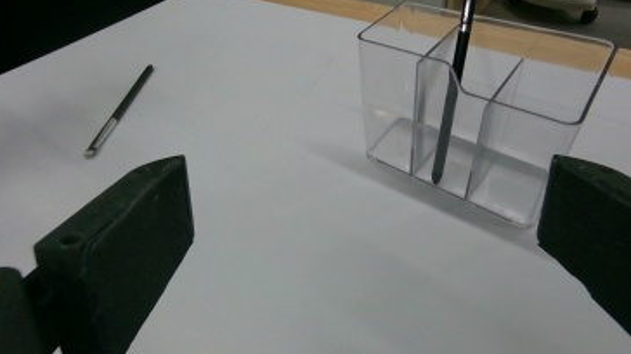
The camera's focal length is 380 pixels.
What's the z-distance of the pen at (108, 129) from the camera (millimeters)?
around 353 mm
What's the z-distance of the holder at (536, 68) from the camera (millimeters)?
around 227 mm
How much is the width of the holder at (536, 68) (millimeters)?
around 124 mm
Checking: how far is the holder at (536, 68) from the pen at (108, 129) (millimeters)?
around 358 mm
